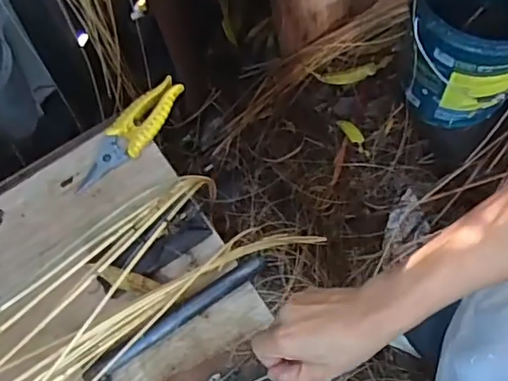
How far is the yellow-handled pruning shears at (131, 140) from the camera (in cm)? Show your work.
Edge pixels: (179, 83), (78, 189)
Real size parallel to the image plane ≈ 16.9 cm
Size in the image = √((179 - 78)² + (189 - 83)²) = 146 px
Focal length ≈ 530 px
Depth = focal length × real size / size in the image = 530 × 16.9 / 146 = 61.3 cm
